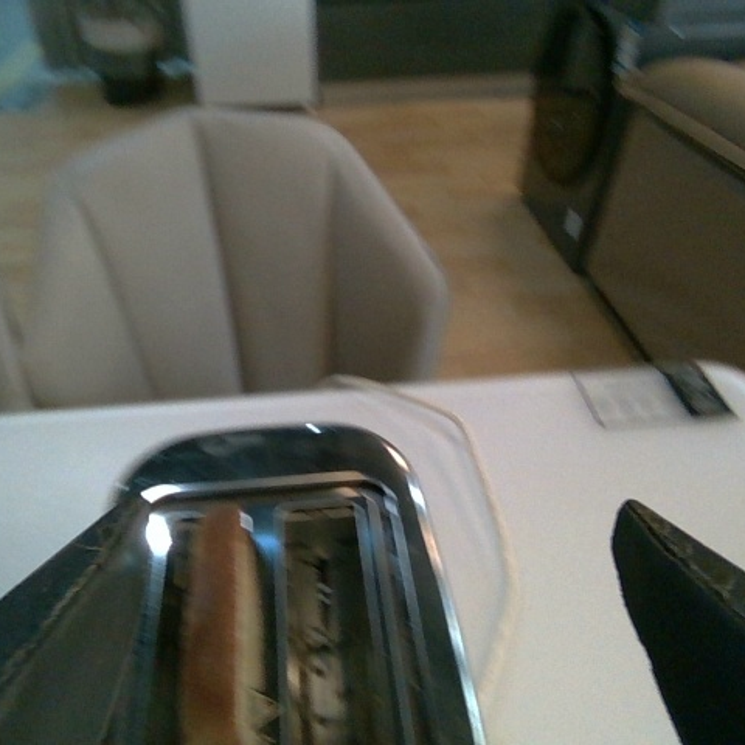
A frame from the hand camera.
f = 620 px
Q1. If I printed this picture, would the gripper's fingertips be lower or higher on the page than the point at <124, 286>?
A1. lower

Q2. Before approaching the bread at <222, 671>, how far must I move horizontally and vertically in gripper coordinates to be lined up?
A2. 0.044 m left / 0.120 m down

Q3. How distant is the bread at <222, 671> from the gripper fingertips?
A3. 0.139 m

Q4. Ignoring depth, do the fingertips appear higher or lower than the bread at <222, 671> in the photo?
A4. higher

